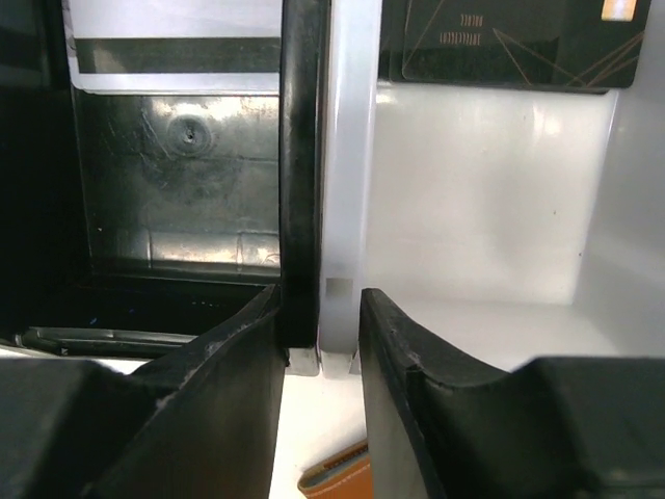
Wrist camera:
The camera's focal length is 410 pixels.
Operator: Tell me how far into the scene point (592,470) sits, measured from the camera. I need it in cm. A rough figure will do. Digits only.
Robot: 3
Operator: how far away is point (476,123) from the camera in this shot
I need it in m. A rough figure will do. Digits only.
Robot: 0.17
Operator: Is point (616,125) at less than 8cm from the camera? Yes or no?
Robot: No.
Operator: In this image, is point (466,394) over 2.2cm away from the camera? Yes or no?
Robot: Yes.
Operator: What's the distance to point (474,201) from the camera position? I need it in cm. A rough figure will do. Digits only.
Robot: 18
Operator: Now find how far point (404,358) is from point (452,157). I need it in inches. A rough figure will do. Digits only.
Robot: 5
